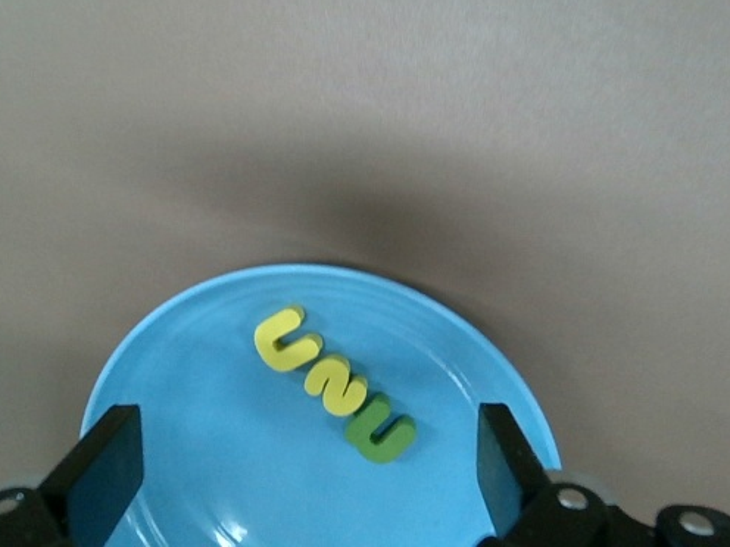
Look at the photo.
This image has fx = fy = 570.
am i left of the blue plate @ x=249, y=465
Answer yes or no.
no

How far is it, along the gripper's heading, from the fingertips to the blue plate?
79 mm forward.

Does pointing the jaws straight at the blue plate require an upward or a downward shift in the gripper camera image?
The answer is down.

